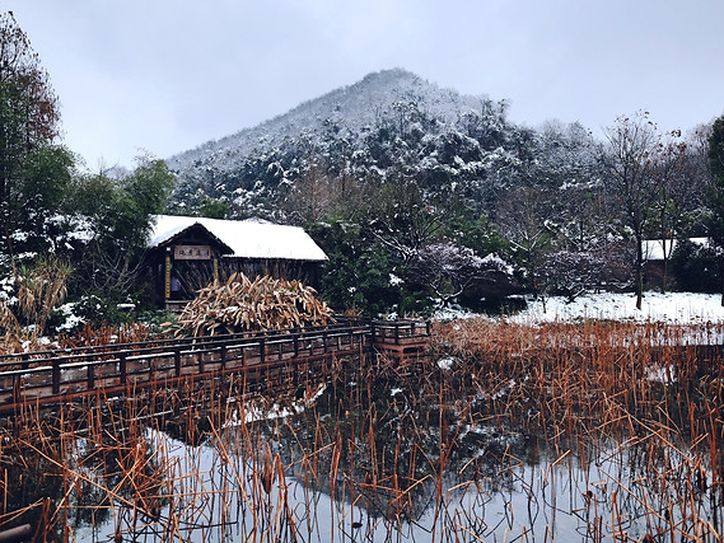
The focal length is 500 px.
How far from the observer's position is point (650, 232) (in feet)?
80.2

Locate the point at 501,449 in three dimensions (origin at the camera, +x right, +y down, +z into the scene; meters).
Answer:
(1.77, 2.25, 6.30)

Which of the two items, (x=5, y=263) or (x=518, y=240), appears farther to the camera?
(x=518, y=240)

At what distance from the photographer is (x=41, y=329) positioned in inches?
452

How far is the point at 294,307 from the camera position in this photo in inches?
494

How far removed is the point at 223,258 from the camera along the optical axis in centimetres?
1805

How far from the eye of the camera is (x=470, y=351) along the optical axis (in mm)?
11211

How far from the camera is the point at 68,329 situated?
12.5 metres

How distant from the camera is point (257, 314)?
38.3 feet

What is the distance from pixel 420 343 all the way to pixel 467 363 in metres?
1.31

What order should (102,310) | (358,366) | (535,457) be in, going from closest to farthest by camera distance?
(535,457) < (358,366) < (102,310)

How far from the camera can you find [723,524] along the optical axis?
4364mm

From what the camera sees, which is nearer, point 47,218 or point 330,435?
point 330,435

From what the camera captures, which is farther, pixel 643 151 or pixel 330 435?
pixel 643 151

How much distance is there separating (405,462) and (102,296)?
11646 millimetres

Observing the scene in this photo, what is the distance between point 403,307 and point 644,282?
39.2 feet

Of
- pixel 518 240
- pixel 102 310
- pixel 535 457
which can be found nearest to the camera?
pixel 535 457

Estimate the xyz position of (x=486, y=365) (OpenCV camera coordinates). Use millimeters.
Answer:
(2680, 2023, 10697)

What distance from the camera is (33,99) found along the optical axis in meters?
16.4

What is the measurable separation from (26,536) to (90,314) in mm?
13504

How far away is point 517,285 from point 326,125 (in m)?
34.0

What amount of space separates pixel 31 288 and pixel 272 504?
10408mm

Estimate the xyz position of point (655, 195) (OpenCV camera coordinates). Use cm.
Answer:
(1403, -365, 2381)
